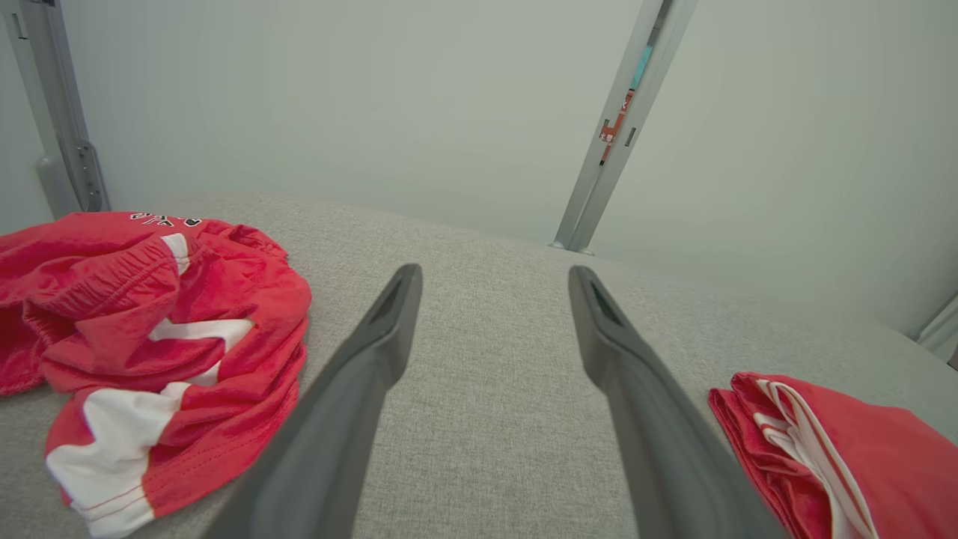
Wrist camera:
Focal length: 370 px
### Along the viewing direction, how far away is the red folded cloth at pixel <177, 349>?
about 7.1 in

